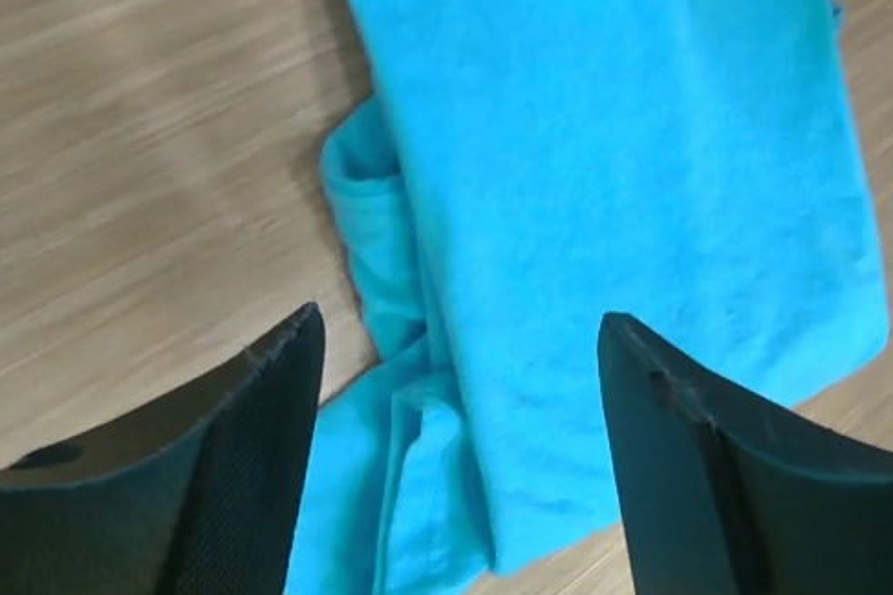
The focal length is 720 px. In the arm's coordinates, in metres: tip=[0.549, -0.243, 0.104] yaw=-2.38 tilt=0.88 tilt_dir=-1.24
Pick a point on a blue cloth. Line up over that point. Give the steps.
Blue cloth: pixel (604, 125)
Where the gripper would land: (355, 273)
Offset right in the image ≈ 0.075 m
Offset up in the image ≈ 0.046 m
Image right, in the arm's axes = (cos(yaw), sin(yaw)) = (cos(-2.38), sin(-2.38)) = (-0.724, -0.690)
Image up, in the arm's axes = (-sin(yaw), cos(yaw)) = (0.690, -0.724)
Move = offset right * image right + offset up * image up = 0.075 * (-0.724, -0.690) + 0.046 * (0.690, -0.724) = (-0.023, -0.085) m
New position = tip + move = (0.549, -0.243) + (-0.023, -0.085) = (0.526, -0.328) m
Length of the move = sqrt((-0.023)^2 + (-0.085)^2) = 0.088 m
Lined up before the move (within 0.02 m)? 0.088 >= 0.02, so no
